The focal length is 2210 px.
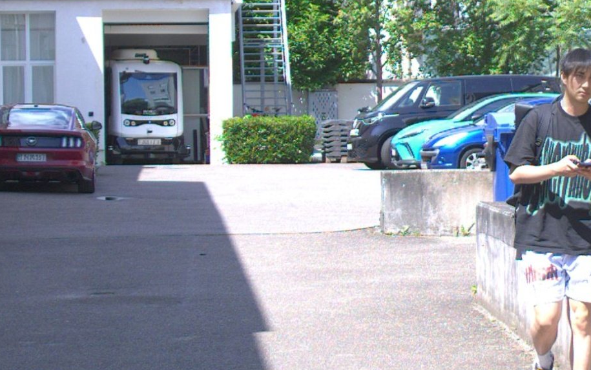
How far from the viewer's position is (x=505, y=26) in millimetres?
58173

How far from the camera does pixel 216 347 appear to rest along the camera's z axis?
1379 centimetres

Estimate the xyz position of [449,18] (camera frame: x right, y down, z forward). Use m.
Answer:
(3.98, -4.28, 57.27)

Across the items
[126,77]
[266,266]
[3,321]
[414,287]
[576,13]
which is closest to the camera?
[3,321]

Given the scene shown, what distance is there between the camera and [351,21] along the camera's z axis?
6244 cm

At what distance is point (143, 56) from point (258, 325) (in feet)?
129

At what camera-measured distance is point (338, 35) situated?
62004 mm

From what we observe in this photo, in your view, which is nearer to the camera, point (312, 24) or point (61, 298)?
point (61, 298)

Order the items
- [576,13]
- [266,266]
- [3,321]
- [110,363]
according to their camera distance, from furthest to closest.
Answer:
[576,13]
[266,266]
[3,321]
[110,363]

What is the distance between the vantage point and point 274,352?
1341 cm

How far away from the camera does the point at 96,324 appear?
15215mm

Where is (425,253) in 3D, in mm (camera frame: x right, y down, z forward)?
(1218, 637, 20794)

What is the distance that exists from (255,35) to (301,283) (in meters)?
39.0

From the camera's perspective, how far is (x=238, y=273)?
63.1 ft

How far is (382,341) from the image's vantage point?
1386 cm

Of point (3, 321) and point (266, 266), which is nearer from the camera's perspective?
point (3, 321)

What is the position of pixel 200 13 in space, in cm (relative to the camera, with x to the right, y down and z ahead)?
(-221, -398, 5177)

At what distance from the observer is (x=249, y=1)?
51.3 metres

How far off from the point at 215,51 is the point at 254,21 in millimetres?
5527

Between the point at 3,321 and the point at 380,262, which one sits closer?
the point at 3,321

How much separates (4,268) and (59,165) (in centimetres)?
1386

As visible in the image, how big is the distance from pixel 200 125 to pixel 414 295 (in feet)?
119

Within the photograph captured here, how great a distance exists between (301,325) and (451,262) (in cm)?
491
